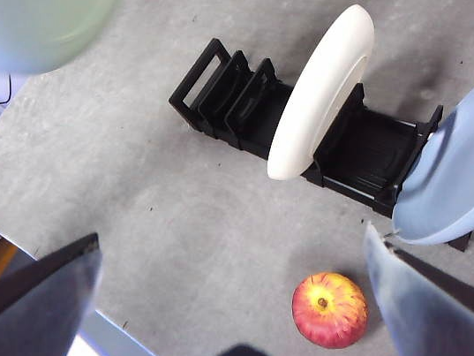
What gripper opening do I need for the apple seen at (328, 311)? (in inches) 2.8 inches.
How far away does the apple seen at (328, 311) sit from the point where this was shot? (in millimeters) 378 millimeters.
